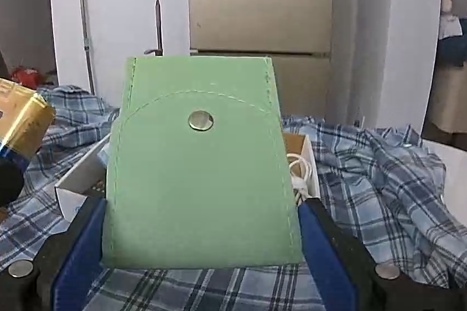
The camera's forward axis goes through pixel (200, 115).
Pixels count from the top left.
### Give the green pouch's coordinates in the camera frame, in millimeters, with axes x right, y forward, z up.
(-1, 117, -29)

